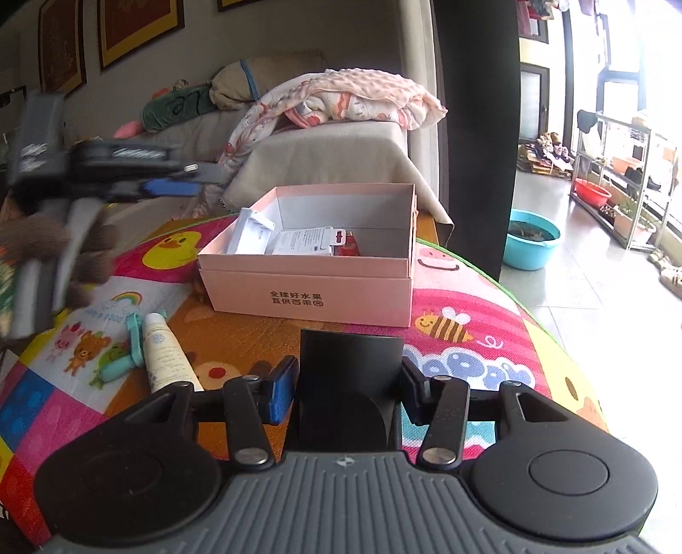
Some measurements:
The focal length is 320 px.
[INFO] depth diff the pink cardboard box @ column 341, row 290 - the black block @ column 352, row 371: 6.2 inches
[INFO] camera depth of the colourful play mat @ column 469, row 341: 9.9 inches
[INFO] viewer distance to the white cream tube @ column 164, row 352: 9.3 inches
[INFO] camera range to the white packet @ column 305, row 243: 14.3 inches
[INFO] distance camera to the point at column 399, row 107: 19.6 inches
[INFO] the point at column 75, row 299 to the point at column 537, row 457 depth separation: 5.0 inches
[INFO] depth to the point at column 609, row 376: 30.3 inches
